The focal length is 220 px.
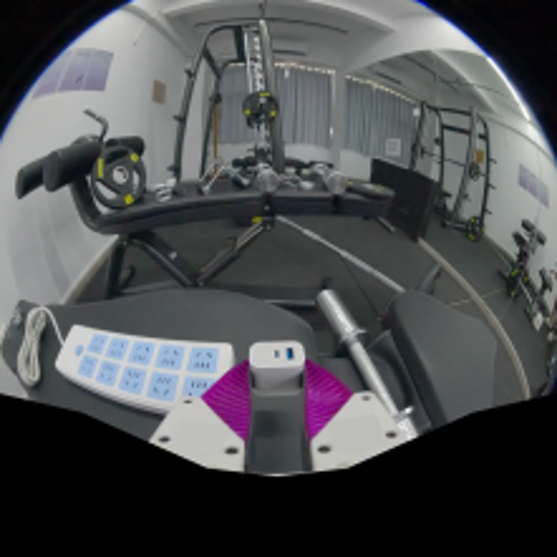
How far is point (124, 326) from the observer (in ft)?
0.946

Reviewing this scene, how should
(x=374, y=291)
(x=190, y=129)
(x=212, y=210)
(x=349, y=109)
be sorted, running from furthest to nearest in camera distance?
(x=349, y=109)
(x=190, y=129)
(x=374, y=291)
(x=212, y=210)

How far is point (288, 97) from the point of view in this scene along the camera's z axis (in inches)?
128.72

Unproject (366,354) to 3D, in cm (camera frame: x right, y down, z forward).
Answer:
(14.6, 12.5, 33.0)

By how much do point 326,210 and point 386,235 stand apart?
1594 millimetres

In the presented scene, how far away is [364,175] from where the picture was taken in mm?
4407

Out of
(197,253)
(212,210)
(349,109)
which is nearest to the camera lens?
(212,210)

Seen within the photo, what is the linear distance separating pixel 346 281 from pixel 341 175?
78.1 centimetres

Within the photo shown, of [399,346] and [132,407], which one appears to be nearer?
[132,407]

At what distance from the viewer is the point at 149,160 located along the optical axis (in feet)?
6.806

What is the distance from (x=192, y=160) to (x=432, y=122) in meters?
5.002

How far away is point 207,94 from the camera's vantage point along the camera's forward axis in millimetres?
2751

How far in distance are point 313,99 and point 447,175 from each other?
324.8 cm

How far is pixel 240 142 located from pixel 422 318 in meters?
4.606

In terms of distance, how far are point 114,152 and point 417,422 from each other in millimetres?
1103

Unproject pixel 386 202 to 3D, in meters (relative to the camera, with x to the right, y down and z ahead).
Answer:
(0.394, -0.274, 0.699)

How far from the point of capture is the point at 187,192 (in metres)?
0.699

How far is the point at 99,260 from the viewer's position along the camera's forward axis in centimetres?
131.1

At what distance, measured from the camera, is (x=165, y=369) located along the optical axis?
0.221 meters

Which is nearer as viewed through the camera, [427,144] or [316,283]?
[316,283]

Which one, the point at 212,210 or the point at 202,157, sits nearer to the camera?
the point at 212,210

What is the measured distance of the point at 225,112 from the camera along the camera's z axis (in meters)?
3.369

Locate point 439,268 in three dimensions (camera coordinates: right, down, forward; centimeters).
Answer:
(67.9, -4.1, 74.4)
